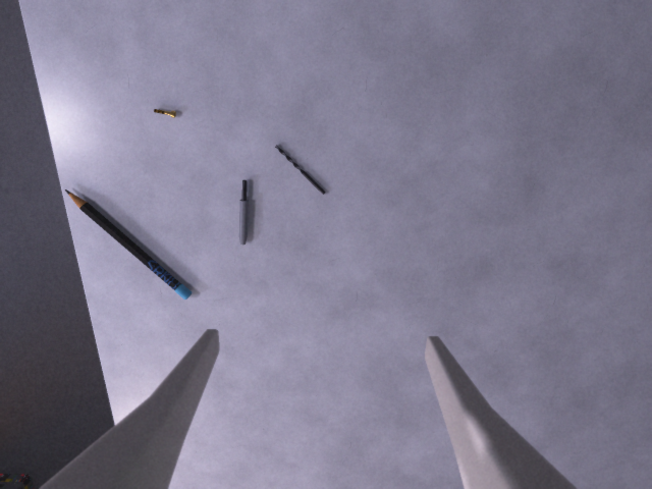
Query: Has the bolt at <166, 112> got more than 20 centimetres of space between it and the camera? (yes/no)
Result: yes
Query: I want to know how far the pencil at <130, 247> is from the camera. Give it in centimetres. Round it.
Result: 36 centimetres
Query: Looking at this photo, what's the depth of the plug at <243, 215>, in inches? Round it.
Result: 14 inches
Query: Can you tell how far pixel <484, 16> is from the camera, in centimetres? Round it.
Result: 30 centimetres
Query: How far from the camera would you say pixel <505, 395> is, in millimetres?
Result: 428 millimetres
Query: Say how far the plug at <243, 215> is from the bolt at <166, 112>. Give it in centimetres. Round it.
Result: 10 centimetres
